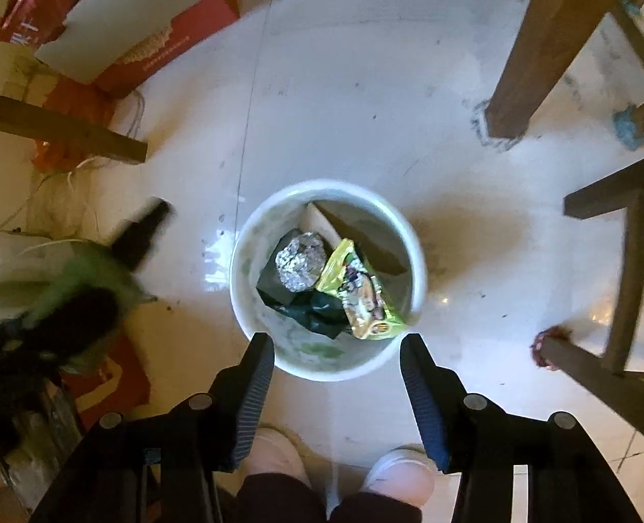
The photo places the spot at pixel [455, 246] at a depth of 15.7 in.
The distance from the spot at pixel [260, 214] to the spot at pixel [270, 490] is 15.2 in.
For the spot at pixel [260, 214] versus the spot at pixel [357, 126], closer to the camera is the spot at pixel [260, 214].
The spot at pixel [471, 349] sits 15.5 in from the camera.
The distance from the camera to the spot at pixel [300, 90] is 18.0 in.
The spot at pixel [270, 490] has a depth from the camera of 14.4 in.
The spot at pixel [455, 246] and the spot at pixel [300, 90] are 13.4 in apart.
